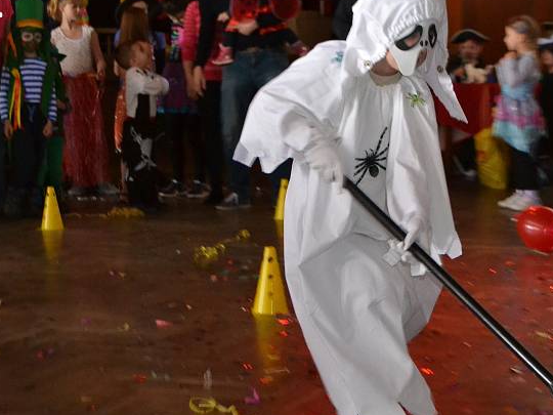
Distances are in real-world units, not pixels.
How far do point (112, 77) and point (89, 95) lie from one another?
9.10 feet

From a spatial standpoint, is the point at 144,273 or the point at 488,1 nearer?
the point at 144,273

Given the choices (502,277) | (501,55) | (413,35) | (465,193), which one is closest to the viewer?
(413,35)

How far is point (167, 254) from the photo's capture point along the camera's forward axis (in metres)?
5.34

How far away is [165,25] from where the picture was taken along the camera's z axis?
8.32 meters

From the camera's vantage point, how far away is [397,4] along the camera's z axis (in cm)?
279

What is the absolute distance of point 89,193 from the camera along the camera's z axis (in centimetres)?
767

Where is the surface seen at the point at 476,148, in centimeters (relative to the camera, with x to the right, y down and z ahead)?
(156, -46, 847)

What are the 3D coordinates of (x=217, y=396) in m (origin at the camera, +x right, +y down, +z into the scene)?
(-0.17, 0.54, 3.15)

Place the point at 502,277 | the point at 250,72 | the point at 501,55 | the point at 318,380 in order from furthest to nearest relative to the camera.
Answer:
1. the point at 501,55
2. the point at 250,72
3. the point at 502,277
4. the point at 318,380

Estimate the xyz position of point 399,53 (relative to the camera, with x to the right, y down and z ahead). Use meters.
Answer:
(0.32, -0.40, 2.81)

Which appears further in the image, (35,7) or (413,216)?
(35,7)

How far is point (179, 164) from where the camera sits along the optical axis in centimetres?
786

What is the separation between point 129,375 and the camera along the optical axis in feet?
11.0

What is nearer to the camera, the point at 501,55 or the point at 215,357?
the point at 215,357

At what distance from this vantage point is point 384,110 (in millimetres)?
2925

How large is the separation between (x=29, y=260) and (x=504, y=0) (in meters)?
6.59

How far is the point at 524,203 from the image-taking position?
690 cm

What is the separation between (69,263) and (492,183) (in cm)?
408

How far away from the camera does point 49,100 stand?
660 centimetres

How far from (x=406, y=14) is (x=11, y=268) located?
2796mm

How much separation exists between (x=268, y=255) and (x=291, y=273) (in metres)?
1.29

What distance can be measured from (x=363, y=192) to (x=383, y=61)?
0.35 metres
